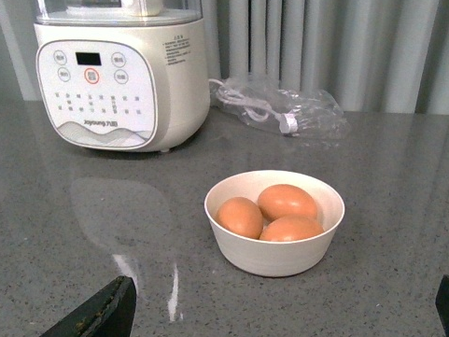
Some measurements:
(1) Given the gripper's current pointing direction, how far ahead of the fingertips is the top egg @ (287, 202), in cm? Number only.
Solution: 22.1
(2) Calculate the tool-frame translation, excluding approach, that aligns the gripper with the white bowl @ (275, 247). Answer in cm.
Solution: 1.1 right, 9.8 down
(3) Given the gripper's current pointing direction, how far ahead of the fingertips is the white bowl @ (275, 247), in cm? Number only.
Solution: 14.8
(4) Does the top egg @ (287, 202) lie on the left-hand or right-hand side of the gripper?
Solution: right
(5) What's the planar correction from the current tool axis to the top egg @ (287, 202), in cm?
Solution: 2.7 right, 10.0 down
